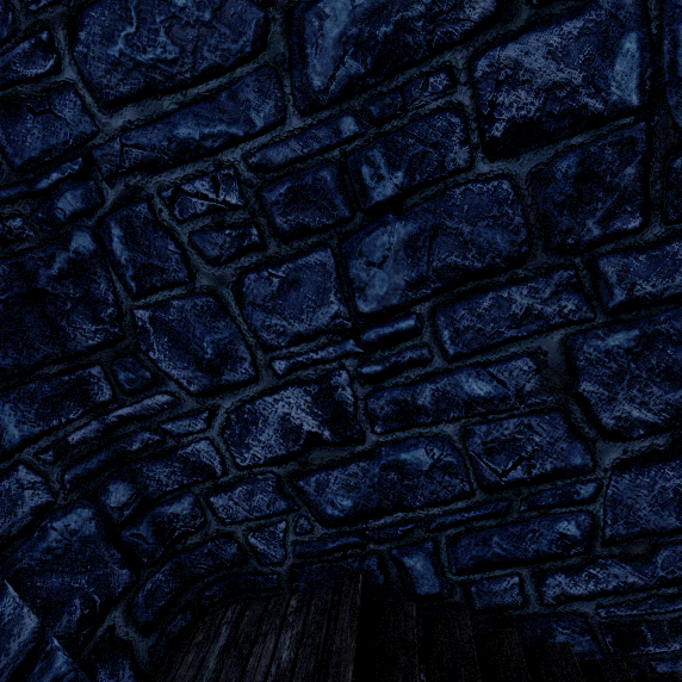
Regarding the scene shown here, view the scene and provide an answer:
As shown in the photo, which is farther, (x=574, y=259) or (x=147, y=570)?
(x=147, y=570)

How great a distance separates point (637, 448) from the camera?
2514 millimetres

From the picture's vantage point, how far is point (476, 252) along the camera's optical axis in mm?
2348

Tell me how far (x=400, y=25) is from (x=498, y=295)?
64.0 inches

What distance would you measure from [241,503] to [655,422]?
3050mm

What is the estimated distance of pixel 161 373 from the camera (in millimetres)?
2914

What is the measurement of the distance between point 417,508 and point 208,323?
6.83 feet

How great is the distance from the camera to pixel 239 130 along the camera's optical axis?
238cm

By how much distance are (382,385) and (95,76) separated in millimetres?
2688

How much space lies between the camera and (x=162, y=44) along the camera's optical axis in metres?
2.32

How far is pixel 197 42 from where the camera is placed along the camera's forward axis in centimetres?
228

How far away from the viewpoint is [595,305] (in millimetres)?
2324

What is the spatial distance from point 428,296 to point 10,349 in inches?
110

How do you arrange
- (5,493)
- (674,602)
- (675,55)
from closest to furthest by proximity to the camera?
(675,55)
(5,493)
(674,602)

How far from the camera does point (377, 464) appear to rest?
284 centimetres

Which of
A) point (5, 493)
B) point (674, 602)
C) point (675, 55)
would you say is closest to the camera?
point (675, 55)

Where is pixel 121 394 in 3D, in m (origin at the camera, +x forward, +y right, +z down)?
(2.97, -1.69, 0.41)

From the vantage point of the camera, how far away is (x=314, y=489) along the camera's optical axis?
2.98 meters

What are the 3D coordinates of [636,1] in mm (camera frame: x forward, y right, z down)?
(1922, 1511, -1733)

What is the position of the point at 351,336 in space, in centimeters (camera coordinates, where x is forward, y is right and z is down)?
(261, 7, -3)

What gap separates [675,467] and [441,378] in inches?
65.8

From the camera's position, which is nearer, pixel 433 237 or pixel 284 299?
pixel 433 237

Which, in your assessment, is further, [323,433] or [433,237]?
[323,433]
